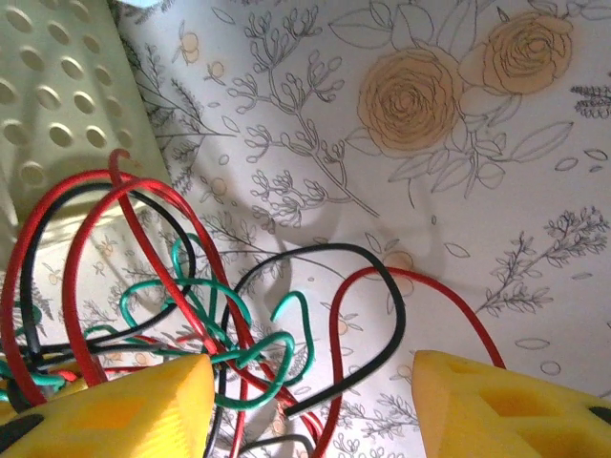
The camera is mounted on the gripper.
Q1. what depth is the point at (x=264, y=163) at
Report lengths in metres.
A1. ~0.173 m

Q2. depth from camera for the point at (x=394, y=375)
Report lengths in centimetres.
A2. ~16.8 cm

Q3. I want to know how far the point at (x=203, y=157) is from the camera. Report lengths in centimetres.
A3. ~18.6 cm

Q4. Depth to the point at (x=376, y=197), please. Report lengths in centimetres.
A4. ~15.5 cm

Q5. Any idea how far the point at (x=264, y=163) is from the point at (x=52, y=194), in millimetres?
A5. ~84 mm

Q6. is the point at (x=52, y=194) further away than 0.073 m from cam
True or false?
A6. True

